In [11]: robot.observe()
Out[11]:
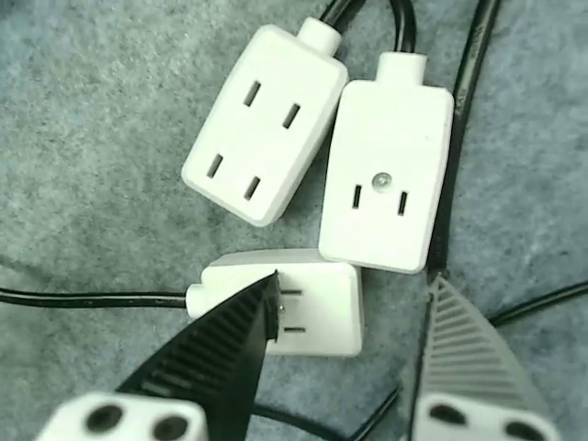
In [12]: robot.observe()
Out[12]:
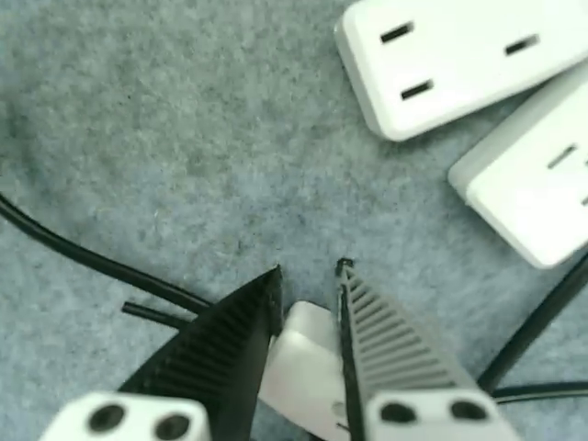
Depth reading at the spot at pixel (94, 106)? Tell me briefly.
The z-distance from the camera to the spot at pixel (94, 106) is 0.108m.
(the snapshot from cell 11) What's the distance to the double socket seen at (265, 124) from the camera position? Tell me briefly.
Relative to the camera, the double socket seen at (265, 124) sits at a depth of 0.105m.
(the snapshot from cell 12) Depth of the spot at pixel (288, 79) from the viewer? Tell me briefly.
The spot at pixel (288, 79) has a depth from the camera of 0.101m.
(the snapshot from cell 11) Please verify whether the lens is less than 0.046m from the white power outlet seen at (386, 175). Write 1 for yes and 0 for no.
0
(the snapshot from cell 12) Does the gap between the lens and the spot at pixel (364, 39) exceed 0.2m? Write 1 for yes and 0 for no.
0
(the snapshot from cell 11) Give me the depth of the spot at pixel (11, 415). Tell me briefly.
The depth of the spot at pixel (11, 415) is 0.186m.
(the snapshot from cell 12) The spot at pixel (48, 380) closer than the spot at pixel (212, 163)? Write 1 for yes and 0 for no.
0
